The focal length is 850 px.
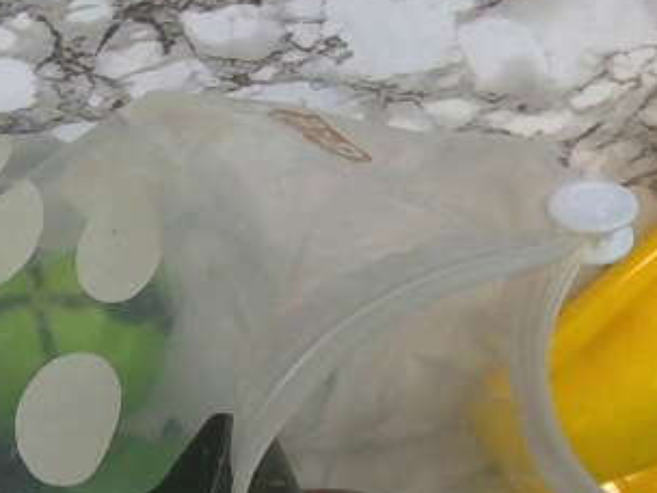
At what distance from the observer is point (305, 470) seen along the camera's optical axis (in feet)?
1.079

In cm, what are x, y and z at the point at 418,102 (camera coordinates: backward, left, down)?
(-36.3, -3.7, -5.9)

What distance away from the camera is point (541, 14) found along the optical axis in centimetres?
38.2

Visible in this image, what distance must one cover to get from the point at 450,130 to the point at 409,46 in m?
0.039

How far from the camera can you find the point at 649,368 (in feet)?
1.022

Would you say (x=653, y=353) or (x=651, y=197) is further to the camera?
(x=651, y=197)

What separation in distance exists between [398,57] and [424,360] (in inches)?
4.96

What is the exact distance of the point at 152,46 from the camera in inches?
13.33

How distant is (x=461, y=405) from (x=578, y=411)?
0.162ft

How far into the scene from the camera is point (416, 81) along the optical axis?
364mm

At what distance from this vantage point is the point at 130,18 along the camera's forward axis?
1.109 feet

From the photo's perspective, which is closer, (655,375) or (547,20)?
(655,375)

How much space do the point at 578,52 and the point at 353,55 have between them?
0.332 ft

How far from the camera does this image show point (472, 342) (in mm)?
336

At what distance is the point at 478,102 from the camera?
369 millimetres

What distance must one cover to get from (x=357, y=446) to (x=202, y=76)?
15.9 centimetres

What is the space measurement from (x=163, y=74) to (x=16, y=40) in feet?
0.187

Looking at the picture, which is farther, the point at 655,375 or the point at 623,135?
the point at 623,135

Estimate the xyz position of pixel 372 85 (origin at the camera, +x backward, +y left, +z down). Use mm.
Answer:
(-359, -18, -65)

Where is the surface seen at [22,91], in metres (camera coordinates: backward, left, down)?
(-0.324, 0.117, -0.059)

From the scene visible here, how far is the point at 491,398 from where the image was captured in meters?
0.339
